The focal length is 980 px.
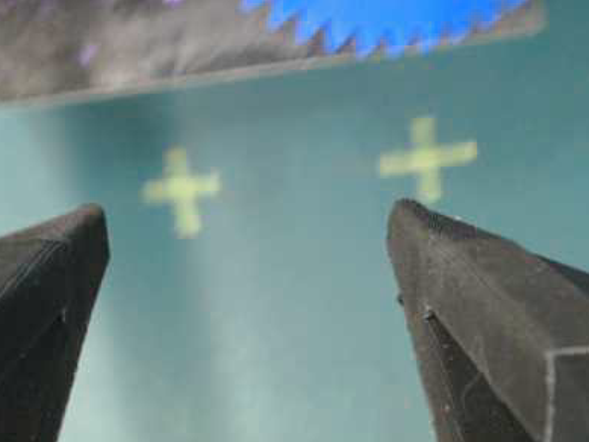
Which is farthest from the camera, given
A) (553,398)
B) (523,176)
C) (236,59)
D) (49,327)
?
(523,176)

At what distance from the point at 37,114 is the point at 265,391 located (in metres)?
0.111

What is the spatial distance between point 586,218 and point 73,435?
0.174 meters

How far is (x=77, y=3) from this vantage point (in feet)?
0.815

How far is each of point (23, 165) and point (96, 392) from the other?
77 millimetres

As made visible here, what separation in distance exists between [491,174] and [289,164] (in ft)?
0.190

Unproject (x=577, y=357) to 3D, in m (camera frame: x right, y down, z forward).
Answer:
(0.027, 0.013, 0.094)

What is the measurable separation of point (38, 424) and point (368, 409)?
191 millimetres

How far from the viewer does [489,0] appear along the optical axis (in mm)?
200

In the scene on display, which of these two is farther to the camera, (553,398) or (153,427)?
(153,427)

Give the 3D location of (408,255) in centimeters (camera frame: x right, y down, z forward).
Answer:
(1.7, 0.5, 15.2)

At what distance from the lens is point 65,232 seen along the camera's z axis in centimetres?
14.0

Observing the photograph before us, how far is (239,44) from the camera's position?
24.9 centimetres

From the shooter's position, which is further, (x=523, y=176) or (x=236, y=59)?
(x=523, y=176)

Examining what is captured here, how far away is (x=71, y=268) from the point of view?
0.143m

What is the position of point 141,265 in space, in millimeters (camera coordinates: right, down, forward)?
(-46, 14, 298)

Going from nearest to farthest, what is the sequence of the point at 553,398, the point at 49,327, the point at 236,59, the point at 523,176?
the point at 553,398 → the point at 49,327 → the point at 236,59 → the point at 523,176

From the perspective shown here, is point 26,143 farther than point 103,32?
Yes

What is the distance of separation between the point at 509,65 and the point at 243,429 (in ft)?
0.457

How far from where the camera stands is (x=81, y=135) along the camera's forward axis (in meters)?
0.286

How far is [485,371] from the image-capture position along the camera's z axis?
11.9cm

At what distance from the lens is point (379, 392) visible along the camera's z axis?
0.309 m

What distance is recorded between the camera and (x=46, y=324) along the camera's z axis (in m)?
0.131
